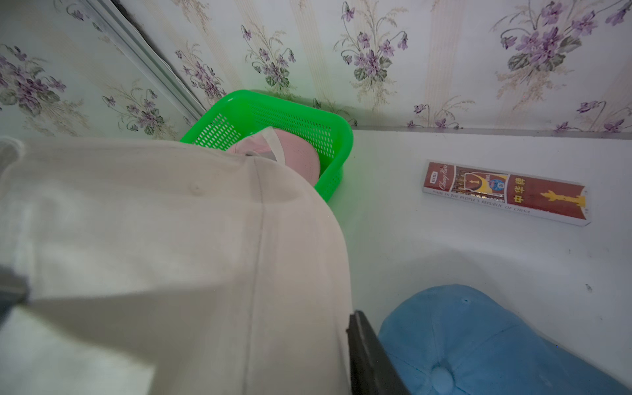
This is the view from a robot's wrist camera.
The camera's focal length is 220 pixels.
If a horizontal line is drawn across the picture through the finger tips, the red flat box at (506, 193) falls above it.
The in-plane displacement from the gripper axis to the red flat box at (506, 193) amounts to 26.4cm right and 4.8cm down.
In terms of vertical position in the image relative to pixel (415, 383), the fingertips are further up.
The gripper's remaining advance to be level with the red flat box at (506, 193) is 22.1cm.
